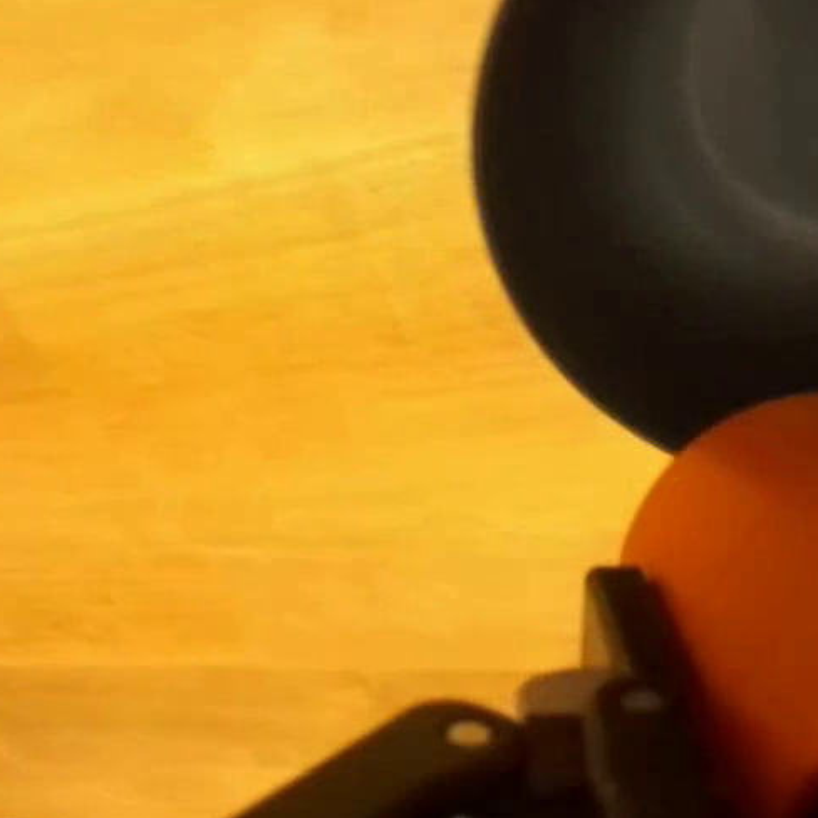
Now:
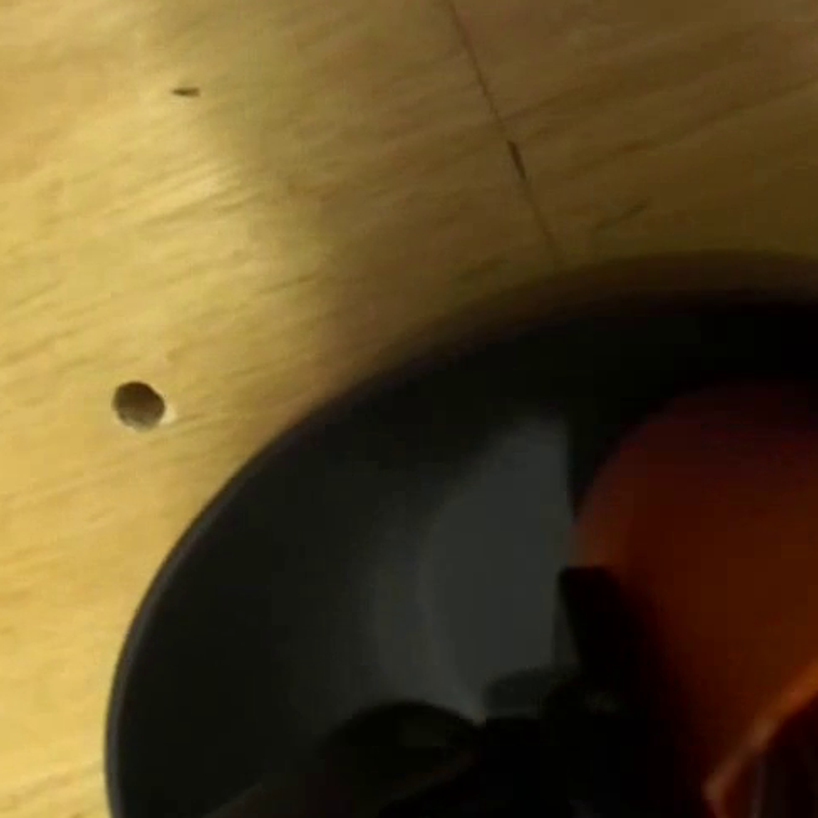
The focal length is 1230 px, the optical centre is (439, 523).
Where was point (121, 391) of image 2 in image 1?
out of view
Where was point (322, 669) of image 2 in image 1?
[619, 70]
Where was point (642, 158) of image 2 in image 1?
out of view
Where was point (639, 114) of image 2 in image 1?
out of view
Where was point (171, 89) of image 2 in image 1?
out of view
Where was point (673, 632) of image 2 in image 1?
on the gripper
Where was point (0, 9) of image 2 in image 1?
out of view
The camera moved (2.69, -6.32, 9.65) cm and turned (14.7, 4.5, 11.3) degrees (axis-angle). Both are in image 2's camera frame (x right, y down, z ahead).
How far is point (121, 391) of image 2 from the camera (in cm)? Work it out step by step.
Match in image 1: out of view, so can't triangulate
Depth by eye ≈ 23.0 cm
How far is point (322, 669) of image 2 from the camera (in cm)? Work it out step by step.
Match in image 1: (619, 70)
Lens distortion: small
With the camera's turn undone = (619, 70) rotated by (-14.7, -4.5, -11.3) degrees = (457, 389)
Parallax in y = 389 − 669 = -280 px
Pixels from centre = 389 − 523 = -134 px
Depth = (focal length × move down − pixels from centre × move ahead) / parallax = (1230 × (-6.32) − (-134) × 9.65) / (-280) = (-7773.6 − (-1293.1)) / (-280) = -6480.5 / (-280) = 23.1 cm
